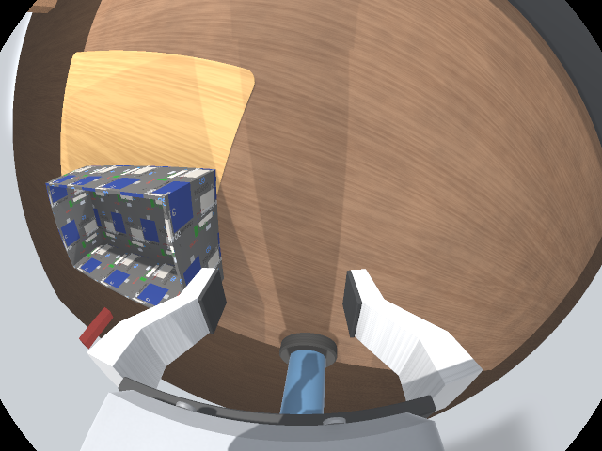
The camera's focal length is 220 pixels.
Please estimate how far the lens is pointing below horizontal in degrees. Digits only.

63

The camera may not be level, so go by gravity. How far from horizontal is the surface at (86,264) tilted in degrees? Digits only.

90

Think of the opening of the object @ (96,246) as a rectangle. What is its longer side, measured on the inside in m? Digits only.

0.245

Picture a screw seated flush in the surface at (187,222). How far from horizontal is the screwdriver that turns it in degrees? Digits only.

0

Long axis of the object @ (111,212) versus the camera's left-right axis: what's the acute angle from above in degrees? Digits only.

6

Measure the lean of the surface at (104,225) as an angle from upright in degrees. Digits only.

90

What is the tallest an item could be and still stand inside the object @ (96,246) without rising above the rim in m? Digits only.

0.076

